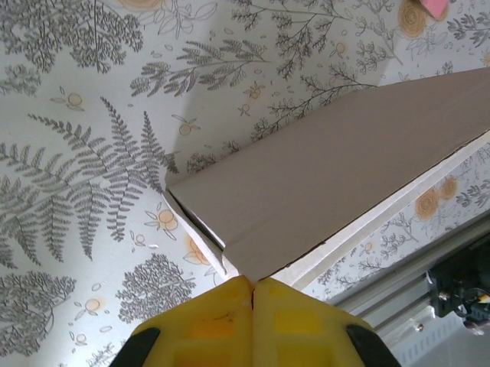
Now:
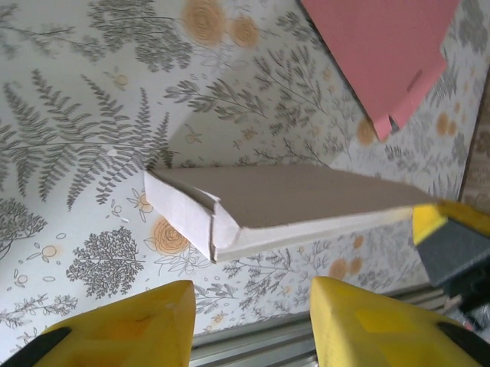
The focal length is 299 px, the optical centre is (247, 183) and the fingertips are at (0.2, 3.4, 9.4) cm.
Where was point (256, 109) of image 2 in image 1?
[252, 57]
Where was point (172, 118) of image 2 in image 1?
[153, 115]
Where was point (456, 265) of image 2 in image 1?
out of view
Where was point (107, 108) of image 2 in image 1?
[75, 138]
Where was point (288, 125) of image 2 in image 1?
[301, 58]
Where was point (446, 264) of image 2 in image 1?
out of view
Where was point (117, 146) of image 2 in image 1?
[107, 174]
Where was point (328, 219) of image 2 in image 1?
[376, 204]
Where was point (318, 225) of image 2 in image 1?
[368, 216]
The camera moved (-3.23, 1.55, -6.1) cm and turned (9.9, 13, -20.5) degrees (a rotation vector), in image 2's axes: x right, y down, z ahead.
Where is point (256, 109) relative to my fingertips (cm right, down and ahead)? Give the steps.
Same point in image 1: (252, 57)
Lens distortion: small
With the camera's turn undone = (252, 57) rotated by (-9.9, -13, 20.5) degrees = (219, 110)
Disparity in x = 219 - 256 = -37 px
Pixels from centre = 219 - 247 = -28 px
Depth = (focal length · move right - pixels from centre · move ahead) / disparity = (299 · (-3.23) - (-28) · (-6.1)) / (-37) = (-965.77 - 170.8) / (-37) = -1136.57 / (-37) = 30.7 cm
Right of the camera = (x - centre x) · depth / focal length = (256 - 247) · 30.7 / 299 = 0.9 cm
Down from the camera = (y - centre y) · depth / focal length = (109 - 183) · 30.7 / 299 = -7.6 cm
Offset = (right, down, depth) - fingertips = (0.9, -7.6, 30.7) - (0.2, 3.4, 9.4) = (0.7, -11.0, 21.3) cm
Between the fingers? no
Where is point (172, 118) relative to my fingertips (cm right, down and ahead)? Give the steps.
Same point in image 1: (153, 115)
Lens distortion: small
With the camera's turn undone = (153, 115) rotated by (-9.9, -13, 20.5) degrees = (101, 121)
Disparity in x = 101 - 172 = -71 px
Pixels from centre = 101 - 247 = -146 px
Depth = (focal length · move right - pixels from centre · move ahead) / disparity = (299 · (-3.23) - (-146) · (-6.1)) / (-71) = (-965.77 - 890.6) / (-71) = -1856.37 / (-71) = 26.1 cm
Right of the camera = (x - centre x) · depth / focal length = (172 - 247) · 26.1 / 299 = -6.5 cm
Down from the camera = (y - centre y) · depth / focal length = (118 - 183) · 26.1 / 299 = -5.7 cm
Offset = (right, down, depth) - fingertips = (-6.5, -5.7, 26.1) - (0.2, 3.4, 9.4) = (-6.7, -9.1, 16.7) cm
Between the fingers? no
